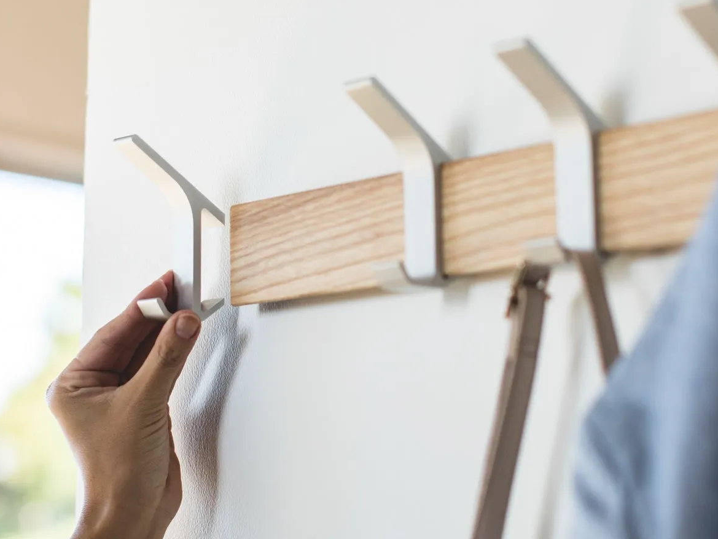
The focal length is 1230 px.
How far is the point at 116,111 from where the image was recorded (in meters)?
0.98

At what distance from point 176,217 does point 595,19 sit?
320mm

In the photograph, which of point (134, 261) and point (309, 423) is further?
point (134, 261)

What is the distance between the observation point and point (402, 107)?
69 cm

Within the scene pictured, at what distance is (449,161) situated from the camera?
68 cm

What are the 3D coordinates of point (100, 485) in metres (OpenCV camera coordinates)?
(-0.18, 0.15, 0.84)

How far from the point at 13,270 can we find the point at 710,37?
263 cm

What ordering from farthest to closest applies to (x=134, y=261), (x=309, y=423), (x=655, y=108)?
1. (x=134, y=261)
2. (x=309, y=423)
3. (x=655, y=108)

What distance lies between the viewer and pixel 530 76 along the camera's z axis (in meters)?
0.59

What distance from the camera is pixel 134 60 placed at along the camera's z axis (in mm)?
967

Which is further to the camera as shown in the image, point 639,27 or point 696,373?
point 639,27

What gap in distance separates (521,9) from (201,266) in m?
0.29

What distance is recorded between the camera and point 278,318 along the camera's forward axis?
2.69 ft

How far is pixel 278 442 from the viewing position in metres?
0.81

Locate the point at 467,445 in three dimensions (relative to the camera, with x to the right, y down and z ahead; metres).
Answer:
(0.06, 0.10, 0.69)

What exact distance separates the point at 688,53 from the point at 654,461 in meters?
0.24

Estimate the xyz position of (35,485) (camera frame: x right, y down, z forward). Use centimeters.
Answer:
(-79, 53, 300)

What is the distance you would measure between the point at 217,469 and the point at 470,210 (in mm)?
293

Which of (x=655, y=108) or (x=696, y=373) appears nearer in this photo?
(x=696, y=373)

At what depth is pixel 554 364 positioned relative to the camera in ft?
2.15

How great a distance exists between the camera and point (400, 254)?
70 cm

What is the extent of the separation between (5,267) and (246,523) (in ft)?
7.50

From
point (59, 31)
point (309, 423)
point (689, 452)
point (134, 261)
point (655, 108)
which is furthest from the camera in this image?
point (59, 31)
